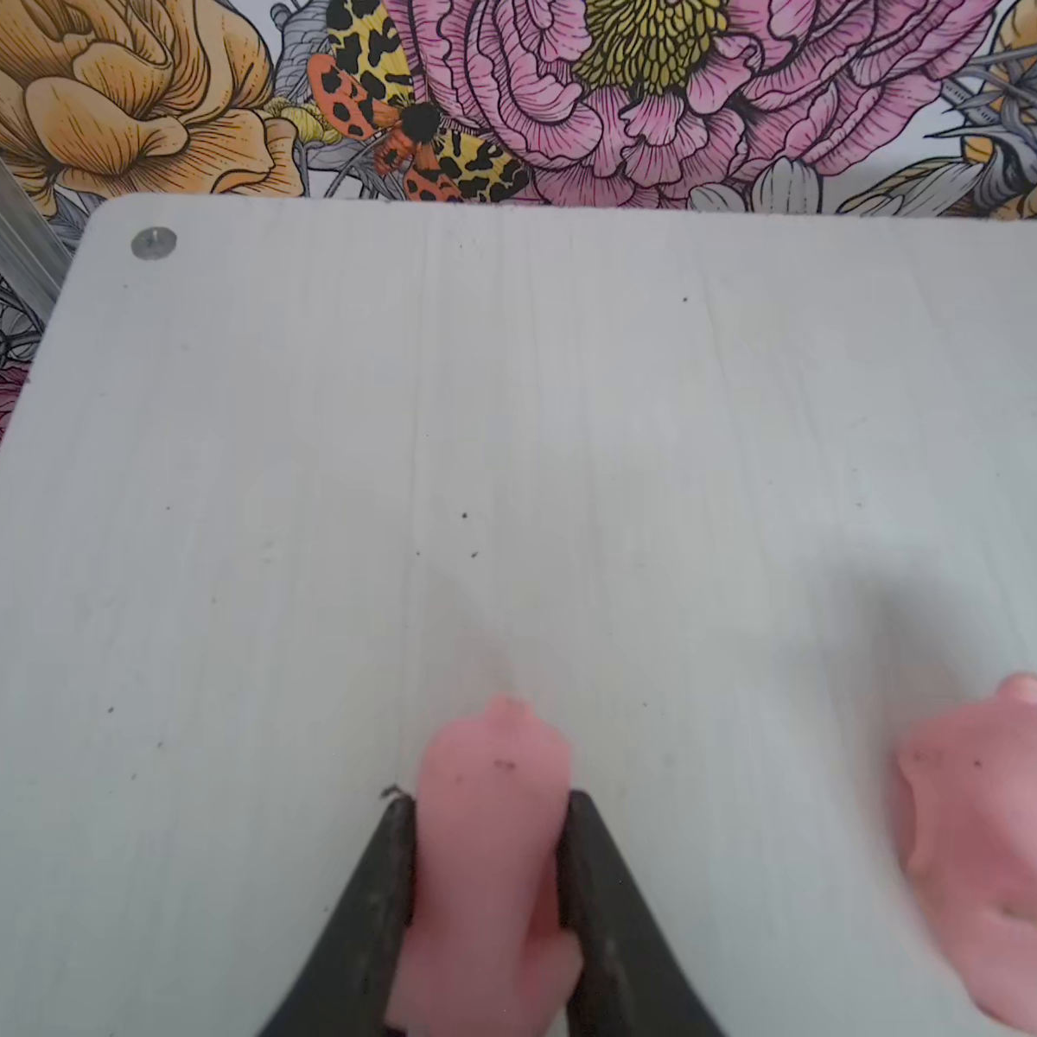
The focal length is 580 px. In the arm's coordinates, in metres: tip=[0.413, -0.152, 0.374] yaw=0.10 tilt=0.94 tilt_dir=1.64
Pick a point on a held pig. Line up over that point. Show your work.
Held pig: at (490, 764)
Where the gripper would land: (487, 835)
Gap right in the picture ≈ 0.000 m
Gap up in the picture ≈ 0.009 m
Picture right, in the arm's axes = (cos(yaw), sin(yaw)) = (cos(0.10), sin(0.10)) = (0.995, 0.100)
Picture up, in the arm's axes = (-sin(yaw), cos(yaw)) = (-0.100, 0.995)
Move = gap right * picture right + gap up * picture up = 0.000 * (0.995, 0.100) + 0.009 * (-0.100, 0.995) = (-0.001, 0.009) m
Target = tip + move = (0.413, -0.152) + (-0.001, 0.009) = (0.412, -0.143) m
Distance to move = sqrt((-0.001)^2 + 0.009^2) = 0.009 m
Already lined up (within 0.02 m)? 0.009 < 0.02, so yes
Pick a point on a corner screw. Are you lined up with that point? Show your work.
Corner screw: at (155, 241)
Where the gripper would land: (487, 835)
Gap right in the picture ≈ -0.092 m
Gap up in the picture ≈ 0.137 m
Picture right, in the arm's axes = (cos(yaw), sin(yaw)) = (cos(0.10), sin(0.10)) = (0.995, 0.100)
Picture up, in the arm's axes = (-sin(yaw), cos(yaw)) = (-0.100, 0.995)
Move = gap right * picture right + gap up * picture up = -0.092 * (0.995, 0.100) + 0.137 * (-0.100, 0.995) = (-0.105, 0.127) m
Target = tip + move = (0.413, -0.152) + (-0.105, 0.127) = (0.308, -0.025) m
Distance to move = sqrt((-0.105)^2 + 0.127^2) = 0.165 m
Lined up (within 0.02 m)? 0.165 >= 0.02, so no
